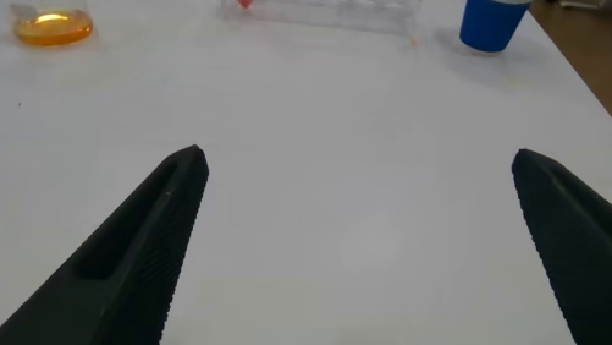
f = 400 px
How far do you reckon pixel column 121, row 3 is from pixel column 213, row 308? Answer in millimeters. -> about 448mm
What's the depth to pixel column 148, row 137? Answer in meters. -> about 0.335m
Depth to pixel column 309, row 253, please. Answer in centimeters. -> about 25.9cm
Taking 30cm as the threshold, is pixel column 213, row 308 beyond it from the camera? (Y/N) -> N
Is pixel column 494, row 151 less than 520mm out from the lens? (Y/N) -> Y
